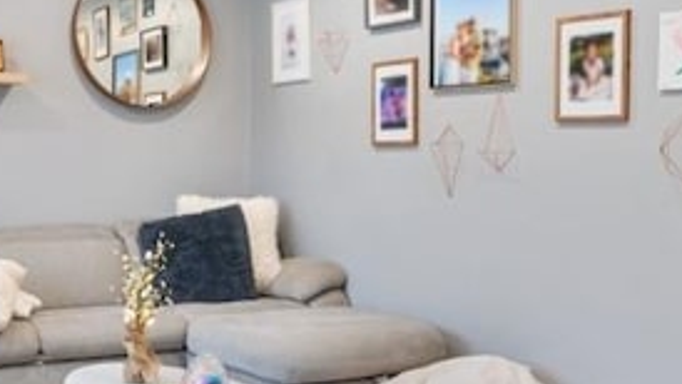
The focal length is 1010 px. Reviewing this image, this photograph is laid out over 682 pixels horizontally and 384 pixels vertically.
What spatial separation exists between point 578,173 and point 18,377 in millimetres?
2335

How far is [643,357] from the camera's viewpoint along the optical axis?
3680 millimetres

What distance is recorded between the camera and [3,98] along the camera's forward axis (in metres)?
4.88

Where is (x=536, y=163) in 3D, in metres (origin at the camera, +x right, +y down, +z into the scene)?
(0.73, -0.11, 4.06)

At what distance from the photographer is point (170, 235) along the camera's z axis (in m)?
4.86

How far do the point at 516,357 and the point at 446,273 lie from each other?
0.50m

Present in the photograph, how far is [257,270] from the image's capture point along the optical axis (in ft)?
16.4

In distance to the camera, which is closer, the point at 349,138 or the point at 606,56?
the point at 606,56

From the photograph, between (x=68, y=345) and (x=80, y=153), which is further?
(x=80, y=153)

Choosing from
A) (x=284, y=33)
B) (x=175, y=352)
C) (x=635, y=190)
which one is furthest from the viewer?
(x=284, y=33)

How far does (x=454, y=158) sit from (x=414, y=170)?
0.25 meters

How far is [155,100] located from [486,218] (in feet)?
6.65

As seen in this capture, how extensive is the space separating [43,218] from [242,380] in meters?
1.59

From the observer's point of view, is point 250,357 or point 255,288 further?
point 255,288

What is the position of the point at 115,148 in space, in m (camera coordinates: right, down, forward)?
(-1.19, -0.24, 5.26)

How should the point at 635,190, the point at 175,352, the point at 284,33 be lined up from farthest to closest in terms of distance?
the point at 284,33 → the point at 175,352 → the point at 635,190

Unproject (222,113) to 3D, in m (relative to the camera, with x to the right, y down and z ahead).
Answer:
(-0.66, -0.44, 5.63)

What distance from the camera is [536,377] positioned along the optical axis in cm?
401

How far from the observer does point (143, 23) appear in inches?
210

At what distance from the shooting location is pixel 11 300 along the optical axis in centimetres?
408

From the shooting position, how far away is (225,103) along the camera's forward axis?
564 centimetres

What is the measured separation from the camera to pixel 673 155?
3603 millimetres

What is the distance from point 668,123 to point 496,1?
933 millimetres
